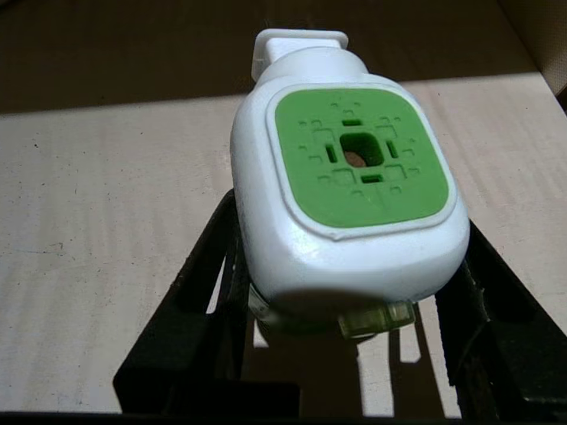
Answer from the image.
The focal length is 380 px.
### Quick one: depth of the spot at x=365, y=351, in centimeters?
The depth is 14 cm.

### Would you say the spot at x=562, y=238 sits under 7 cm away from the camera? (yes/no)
No

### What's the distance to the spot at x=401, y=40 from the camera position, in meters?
It's about 0.23 m away.

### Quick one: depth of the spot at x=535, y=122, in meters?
0.20 m, roughly.

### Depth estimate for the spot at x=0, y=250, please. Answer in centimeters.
Depth: 16 cm.

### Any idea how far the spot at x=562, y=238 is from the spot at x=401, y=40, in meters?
Just about 0.15 m.

